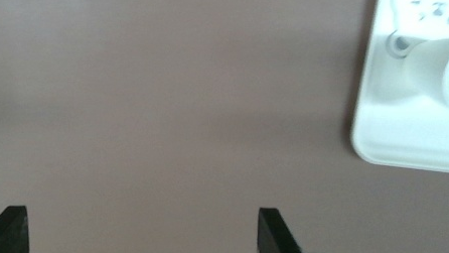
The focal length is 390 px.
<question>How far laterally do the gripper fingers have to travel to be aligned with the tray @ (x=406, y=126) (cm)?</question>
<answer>Right: 27.2 cm.</answer>
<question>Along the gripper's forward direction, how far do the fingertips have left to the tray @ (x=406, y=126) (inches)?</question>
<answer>Approximately 10.3 in.</answer>
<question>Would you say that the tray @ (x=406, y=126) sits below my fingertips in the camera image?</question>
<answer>No.</answer>
